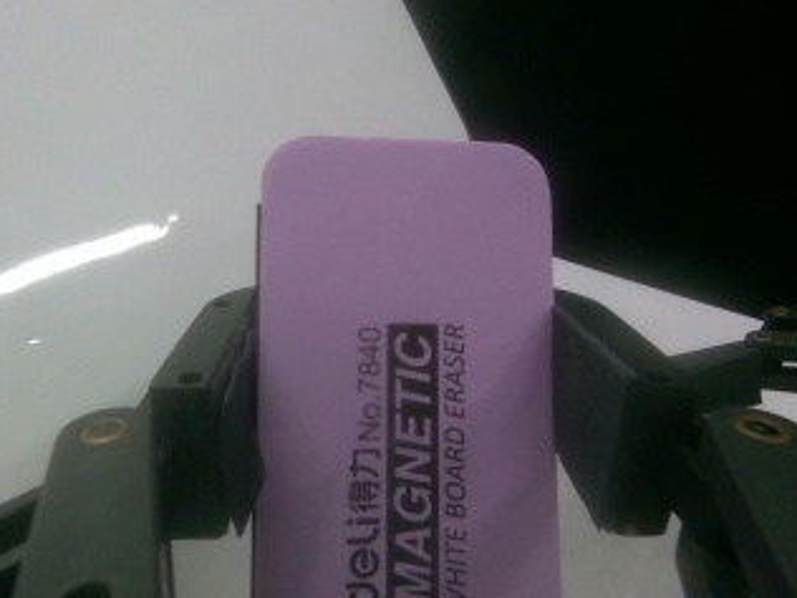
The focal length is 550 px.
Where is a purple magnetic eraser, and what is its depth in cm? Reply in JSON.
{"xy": [407, 505], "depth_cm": 8.1}
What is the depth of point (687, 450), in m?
0.065
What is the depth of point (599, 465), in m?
0.071
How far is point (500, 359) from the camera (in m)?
0.083
